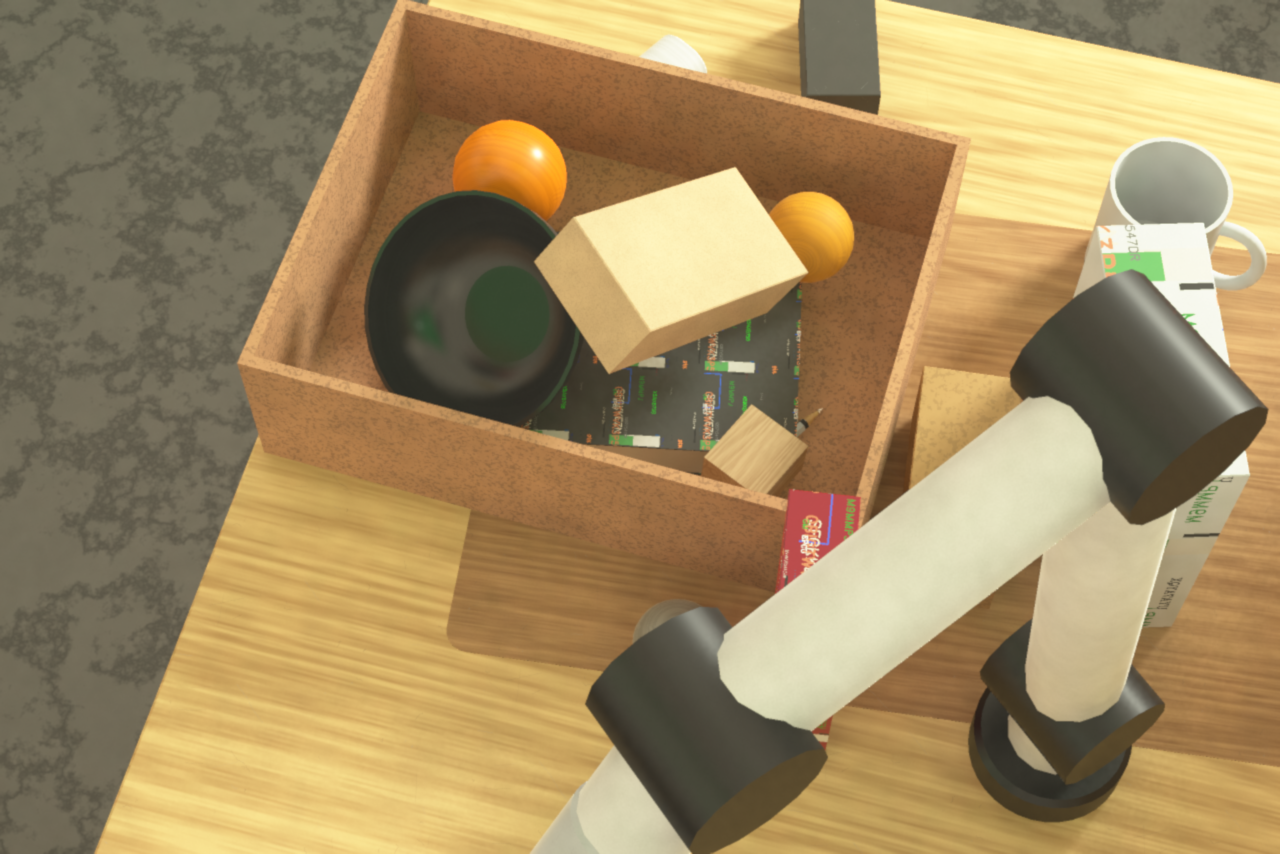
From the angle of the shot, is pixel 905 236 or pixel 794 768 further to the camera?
pixel 905 236

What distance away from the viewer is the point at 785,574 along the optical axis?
4.279 ft

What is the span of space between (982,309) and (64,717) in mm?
1152

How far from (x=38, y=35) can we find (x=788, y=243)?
1490 mm

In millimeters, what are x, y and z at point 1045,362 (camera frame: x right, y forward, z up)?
(170, 969, 27)

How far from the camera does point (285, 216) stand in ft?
8.549

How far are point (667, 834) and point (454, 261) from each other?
23.62 inches

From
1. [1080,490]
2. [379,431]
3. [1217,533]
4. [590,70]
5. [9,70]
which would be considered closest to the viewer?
[1080,490]

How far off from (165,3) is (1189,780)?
68.93 inches

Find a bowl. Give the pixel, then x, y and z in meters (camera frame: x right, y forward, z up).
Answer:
(470, 309), at (-0.112, 1.528, 0.078)

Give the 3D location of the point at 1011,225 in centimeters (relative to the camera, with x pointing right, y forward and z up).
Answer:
(26.3, 163.2, 14.2)

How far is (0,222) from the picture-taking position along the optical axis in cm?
260.1

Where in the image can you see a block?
[756,455]

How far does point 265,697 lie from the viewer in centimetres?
146.2

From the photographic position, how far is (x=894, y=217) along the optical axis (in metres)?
1.612

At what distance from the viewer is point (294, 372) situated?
1.436 m

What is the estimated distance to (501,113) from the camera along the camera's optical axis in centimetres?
164.5

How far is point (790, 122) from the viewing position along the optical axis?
1552mm
